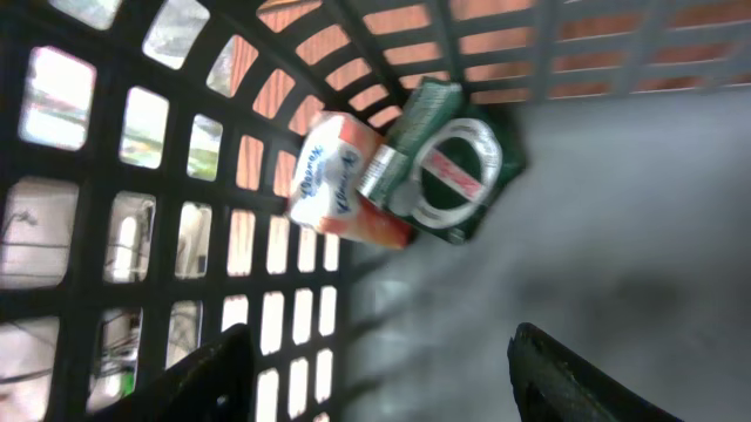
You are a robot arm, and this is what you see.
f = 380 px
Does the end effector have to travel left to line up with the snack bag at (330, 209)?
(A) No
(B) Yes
B
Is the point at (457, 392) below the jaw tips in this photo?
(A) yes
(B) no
A
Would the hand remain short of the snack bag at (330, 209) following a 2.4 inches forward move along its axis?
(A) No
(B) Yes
B
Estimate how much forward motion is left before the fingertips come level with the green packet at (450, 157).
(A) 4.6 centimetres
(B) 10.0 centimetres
B
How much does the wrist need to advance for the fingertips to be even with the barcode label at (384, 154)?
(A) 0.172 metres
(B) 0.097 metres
B
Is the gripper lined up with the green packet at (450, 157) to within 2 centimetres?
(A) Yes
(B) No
B
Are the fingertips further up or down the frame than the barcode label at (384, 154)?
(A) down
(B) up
A
